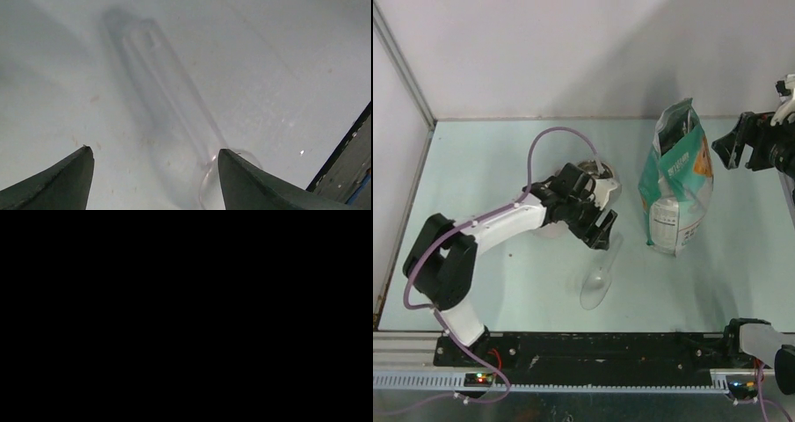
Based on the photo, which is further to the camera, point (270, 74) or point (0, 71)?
point (270, 74)

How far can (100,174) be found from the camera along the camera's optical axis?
0.210m

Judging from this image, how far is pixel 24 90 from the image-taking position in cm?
17.8

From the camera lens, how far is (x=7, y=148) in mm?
180

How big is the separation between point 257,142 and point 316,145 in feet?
0.247

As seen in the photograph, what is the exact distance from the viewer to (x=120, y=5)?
193 mm

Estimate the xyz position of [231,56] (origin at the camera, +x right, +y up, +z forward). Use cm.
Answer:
(3.8, 4.0, 23.6)

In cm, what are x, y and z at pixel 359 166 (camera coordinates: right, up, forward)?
(19.7, -7.1, 32.4)

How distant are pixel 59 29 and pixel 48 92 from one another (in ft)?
0.147

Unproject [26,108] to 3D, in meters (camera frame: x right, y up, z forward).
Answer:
(-0.112, -0.002, 0.180)

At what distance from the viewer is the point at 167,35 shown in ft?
0.691

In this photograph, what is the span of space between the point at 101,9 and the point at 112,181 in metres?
0.133

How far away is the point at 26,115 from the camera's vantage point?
181 mm

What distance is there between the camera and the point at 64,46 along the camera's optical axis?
0.600 ft

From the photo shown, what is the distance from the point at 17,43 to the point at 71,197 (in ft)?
0.396

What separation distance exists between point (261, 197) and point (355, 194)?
0.305 meters

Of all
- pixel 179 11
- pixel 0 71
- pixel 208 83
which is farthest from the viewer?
pixel 208 83

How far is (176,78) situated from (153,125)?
1.68 inches

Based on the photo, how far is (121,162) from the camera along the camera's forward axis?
0.215 meters

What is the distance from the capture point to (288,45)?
0.256 meters

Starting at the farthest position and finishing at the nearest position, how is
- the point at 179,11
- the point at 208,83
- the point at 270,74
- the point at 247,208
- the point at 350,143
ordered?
the point at 350,143 → the point at 270,74 → the point at 208,83 → the point at 179,11 → the point at 247,208

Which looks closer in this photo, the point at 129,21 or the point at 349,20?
the point at 129,21

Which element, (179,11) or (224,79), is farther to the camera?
(224,79)
